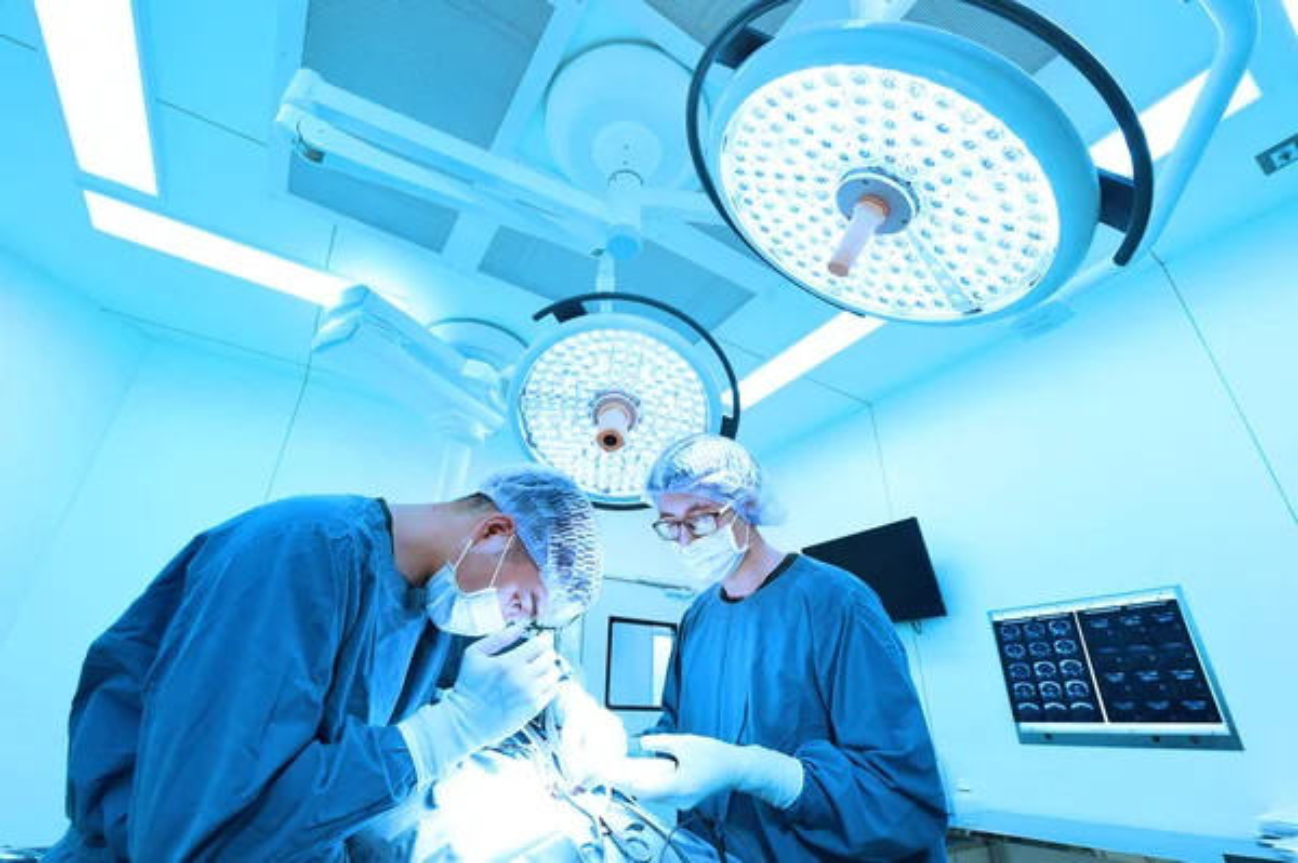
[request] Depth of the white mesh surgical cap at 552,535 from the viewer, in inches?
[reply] Approximately 43.2in.
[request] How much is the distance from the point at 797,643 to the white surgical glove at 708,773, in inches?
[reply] Straight line: 10.6in.
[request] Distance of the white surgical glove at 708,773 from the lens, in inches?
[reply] Somewhere near 41.4in.
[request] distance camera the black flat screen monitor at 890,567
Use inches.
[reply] About 90.5in from the camera.
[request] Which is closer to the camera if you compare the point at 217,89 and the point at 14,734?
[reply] The point at 217,89 is closer to the camera.
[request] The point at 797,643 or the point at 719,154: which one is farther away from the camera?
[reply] The point at 797,643 is the farther one.
